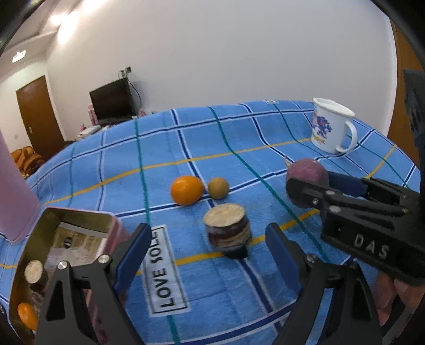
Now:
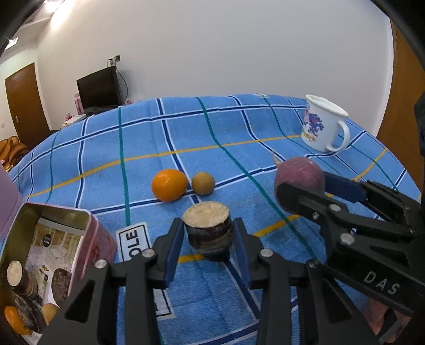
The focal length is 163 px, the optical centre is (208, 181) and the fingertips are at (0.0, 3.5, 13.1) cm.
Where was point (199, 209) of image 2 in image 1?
[218, 210]
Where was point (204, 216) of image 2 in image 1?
[222, 216]
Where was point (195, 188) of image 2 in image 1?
[211, 193]
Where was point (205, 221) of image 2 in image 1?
[223, 221]
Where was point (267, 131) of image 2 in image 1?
[278, 136]
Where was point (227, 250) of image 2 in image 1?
[244, 247]
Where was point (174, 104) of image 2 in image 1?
[187, 114]
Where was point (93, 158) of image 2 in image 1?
[113, 167]
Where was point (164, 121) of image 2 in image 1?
[179, 131]
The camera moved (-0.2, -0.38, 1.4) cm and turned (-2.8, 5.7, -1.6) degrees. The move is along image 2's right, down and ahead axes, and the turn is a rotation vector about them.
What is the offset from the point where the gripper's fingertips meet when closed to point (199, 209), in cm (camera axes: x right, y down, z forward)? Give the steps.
In image 1: (218, 210)
Lens distortion: small
Corrected for the turn = (218, 210) rotated by (2.8, -5.7, 1.6) degrees = (201, 202)
Shift in y = 202 - 209 = -7 px, too small to triangulate
Depth by eye ≈ 13.2 cm
Right of the camera = (x - centre x) × depth / focal length = (199 - 208) × 13.2 / 163 = -0.7 cm
Down from the camera = (y - centre y) × depth / focal length = (209 - 181) × 13.2 / 163 = 2.3 cm
From the fingertips = (right, down, depth) - fingertips = (-0.7, 2.3, 13.2) - (0.0, 3.5, 13.1) = (-0.7, -1.2, 0.1) cm
Between the fingers? maybe
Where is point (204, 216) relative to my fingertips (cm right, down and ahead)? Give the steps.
In image 1: (222, 216)
Lens distortion: small
Corrected for the turn = (222, 216) rotated by (2.8, -5.7, 1.6) degrees = (205, 208)
Shift in y = 208 - 216 = -8 px, too small to triangulate
Depth by eye ≈ 12.3 cm
Right of the camera = (x - centre x) × depth / focal length = (204 - 208) × 12.3 / 163 = -0.3 cm
Down from the camera = (y - centre y) × depth / focal length = (216 - 181) × 12.3 / 163 = 2.6 cm
From the fingertips = (right, down, depth) - fingertips = (-0.3, 2.6, 12.3) - (0.0, 3.5, 13.1) = (-0.3, -0.9, -0.8) cm
Between the fingers? yes
